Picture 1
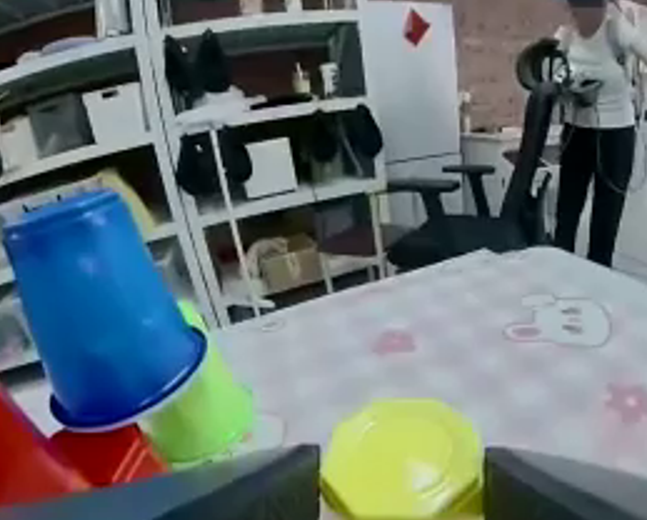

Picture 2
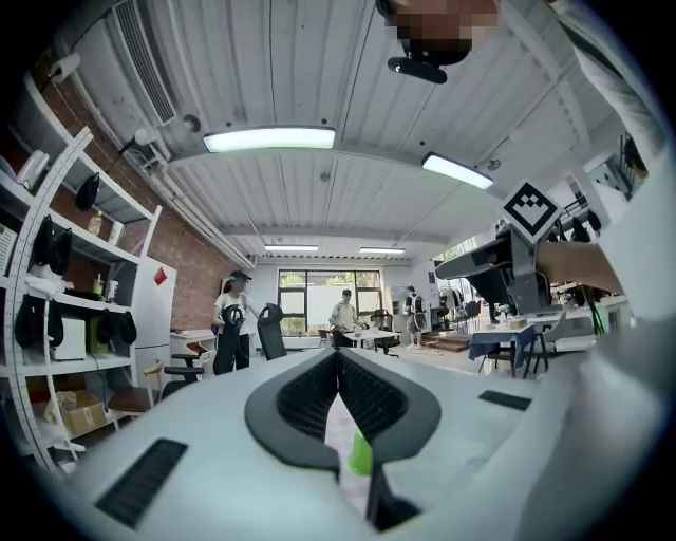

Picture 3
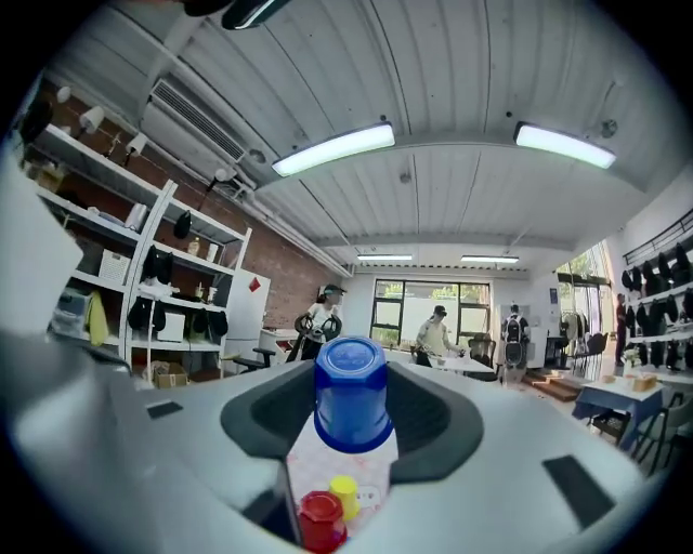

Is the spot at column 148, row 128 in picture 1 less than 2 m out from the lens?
Yep
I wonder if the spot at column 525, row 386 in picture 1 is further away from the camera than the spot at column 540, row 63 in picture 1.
Nope
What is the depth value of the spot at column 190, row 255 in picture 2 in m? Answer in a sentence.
The spot at column 190, row 255 in picture 2 sits about 2.27 m away.
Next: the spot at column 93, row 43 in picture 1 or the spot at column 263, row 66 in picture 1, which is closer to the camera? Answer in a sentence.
The spot at column 93, row 43 in picture 1 is nearer the lens.
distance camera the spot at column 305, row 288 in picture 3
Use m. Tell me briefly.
3.81 m or so.
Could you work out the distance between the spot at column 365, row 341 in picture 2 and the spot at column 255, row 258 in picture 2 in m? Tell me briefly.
Around 3.90 m.
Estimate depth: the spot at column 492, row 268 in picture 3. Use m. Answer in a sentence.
It's about 3.54 m away.
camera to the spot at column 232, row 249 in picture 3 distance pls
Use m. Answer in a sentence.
Its depth is about 2.10 m.
